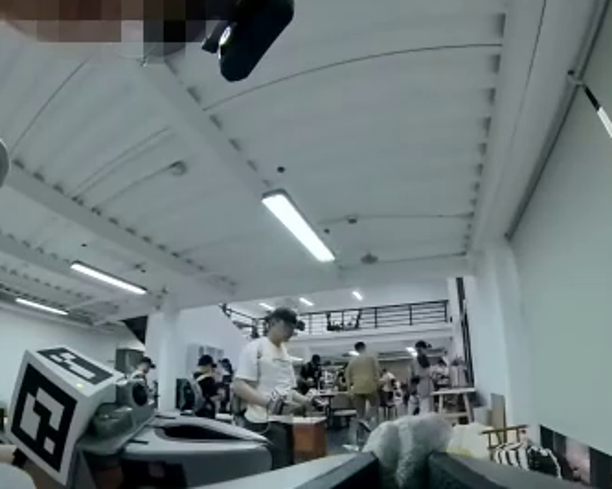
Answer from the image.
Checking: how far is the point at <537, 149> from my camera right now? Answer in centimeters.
The camera sees the point at <537, 149> at a depth of 142.5 cm.
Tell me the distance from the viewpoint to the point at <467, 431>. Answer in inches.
The point at <467, 431> is at a depth of 88.3 in.
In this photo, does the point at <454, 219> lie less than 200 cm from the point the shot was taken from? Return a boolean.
false
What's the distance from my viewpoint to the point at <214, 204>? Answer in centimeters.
Measured from the camera, the point at <214, 204> is 291.6 cm away.
